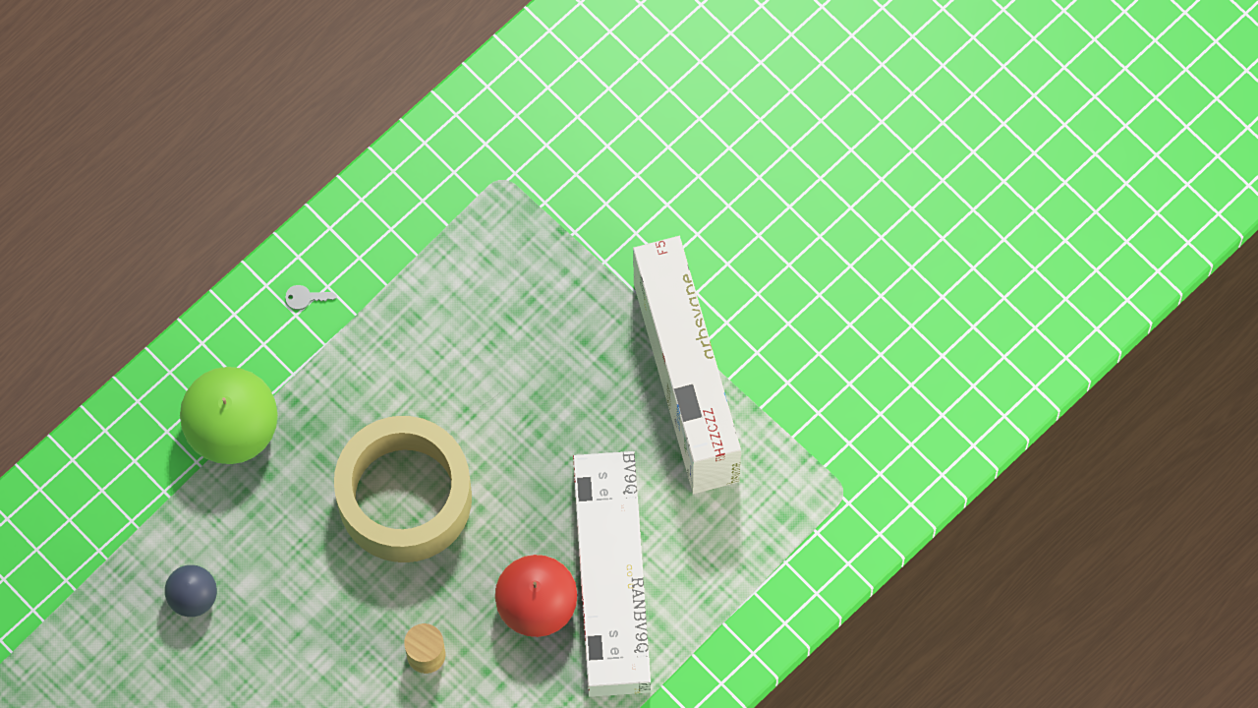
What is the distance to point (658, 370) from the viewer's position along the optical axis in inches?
151.68

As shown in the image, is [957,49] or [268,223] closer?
[957,49]

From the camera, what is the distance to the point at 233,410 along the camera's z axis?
3785 millimetres

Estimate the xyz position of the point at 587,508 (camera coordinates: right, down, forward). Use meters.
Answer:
(-0.032, 0.117, 3.794)

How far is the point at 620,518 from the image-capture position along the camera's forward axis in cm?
379.2

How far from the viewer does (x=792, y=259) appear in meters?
3.890

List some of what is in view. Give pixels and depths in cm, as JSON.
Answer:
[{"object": "key", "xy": [305, 297], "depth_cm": 388.0}]

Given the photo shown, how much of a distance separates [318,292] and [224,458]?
0.164m

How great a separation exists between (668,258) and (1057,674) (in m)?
0.867

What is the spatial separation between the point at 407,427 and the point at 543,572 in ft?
0.514

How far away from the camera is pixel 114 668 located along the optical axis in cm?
379.7

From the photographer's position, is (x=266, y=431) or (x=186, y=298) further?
(x=186, y=298)

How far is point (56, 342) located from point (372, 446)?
2.813 feet

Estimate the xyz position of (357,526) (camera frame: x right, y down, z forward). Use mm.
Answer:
(-205, 130, 3779)

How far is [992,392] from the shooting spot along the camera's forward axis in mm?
3858

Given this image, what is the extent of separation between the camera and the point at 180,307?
15.108 ft

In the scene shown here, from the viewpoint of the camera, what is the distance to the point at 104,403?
12.664 ft
